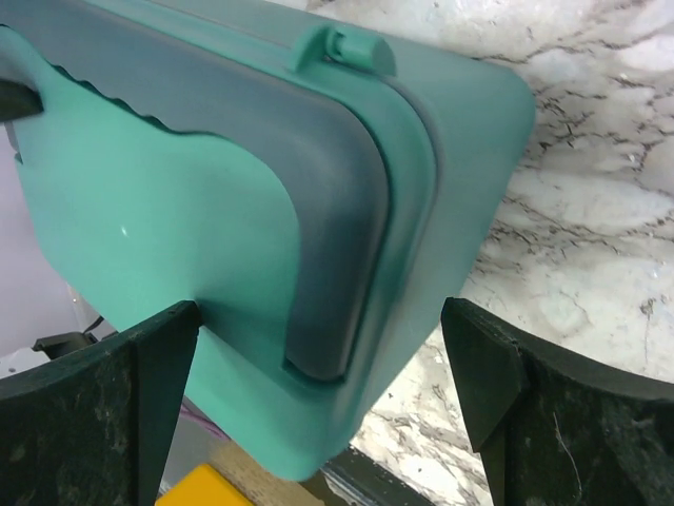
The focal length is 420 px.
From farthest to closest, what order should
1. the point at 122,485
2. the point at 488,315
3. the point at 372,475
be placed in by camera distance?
1. the point at 372,475
2. the point at 488,315
3. the point at 122,485

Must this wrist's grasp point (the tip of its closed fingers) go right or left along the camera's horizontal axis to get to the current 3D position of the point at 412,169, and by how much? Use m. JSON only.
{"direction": "right", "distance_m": 0.024}

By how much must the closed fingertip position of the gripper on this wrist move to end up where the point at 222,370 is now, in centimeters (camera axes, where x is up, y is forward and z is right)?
(-2.5, 0.6, -3.7)

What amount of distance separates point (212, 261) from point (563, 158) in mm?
171

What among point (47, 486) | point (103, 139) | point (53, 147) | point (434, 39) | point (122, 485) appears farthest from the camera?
point (434, 39)

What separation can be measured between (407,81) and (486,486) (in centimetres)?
10.9

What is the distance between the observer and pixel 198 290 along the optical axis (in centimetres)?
14.3

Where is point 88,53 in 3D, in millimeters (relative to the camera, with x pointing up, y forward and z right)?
(64, 130, -79)

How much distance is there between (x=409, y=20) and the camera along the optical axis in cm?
21.8

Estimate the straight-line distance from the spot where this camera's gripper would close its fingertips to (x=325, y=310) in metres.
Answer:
0.04

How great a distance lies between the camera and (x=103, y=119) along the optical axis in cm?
13.9

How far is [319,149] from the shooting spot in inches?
3.60

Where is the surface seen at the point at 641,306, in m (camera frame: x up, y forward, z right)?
(-0.025, 0.203, 0.150)

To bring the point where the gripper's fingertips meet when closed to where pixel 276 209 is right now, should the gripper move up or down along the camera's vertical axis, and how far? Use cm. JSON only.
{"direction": "up", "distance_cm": 3.0}

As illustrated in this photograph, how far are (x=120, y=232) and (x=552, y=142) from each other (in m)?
0.20

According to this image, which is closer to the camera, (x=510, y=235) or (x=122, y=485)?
(x=122, y=485)

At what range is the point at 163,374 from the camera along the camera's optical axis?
117 millimetres

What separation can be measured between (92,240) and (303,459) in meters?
0.13

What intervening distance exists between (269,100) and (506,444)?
0.10m

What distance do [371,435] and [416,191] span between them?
0.33 metres

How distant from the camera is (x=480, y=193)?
16.3cm

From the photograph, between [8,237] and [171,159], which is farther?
[8,237]

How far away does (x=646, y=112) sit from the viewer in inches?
6.86

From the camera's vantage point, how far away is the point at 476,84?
14.5 cm

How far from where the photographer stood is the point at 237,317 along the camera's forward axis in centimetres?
13.4

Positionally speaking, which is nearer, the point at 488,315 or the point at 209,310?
the point at 488,315

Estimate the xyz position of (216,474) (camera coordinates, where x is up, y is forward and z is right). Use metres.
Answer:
(-0.339, 0.633, -0.189)
